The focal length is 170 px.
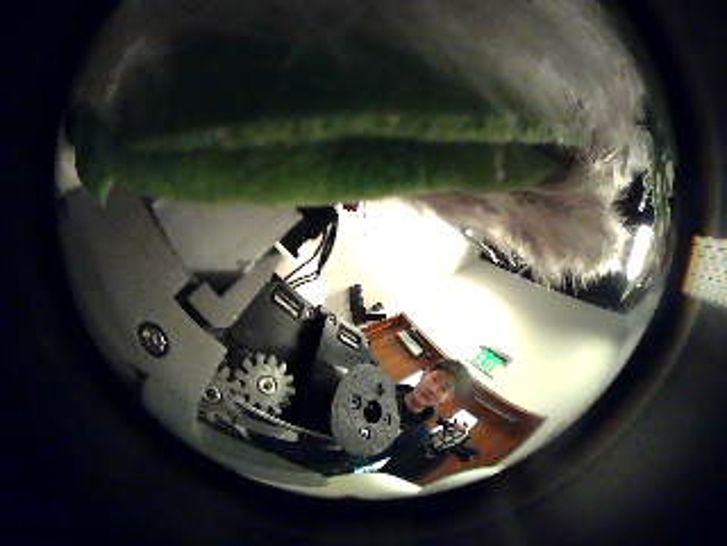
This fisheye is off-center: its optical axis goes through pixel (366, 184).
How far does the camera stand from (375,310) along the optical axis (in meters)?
1.262
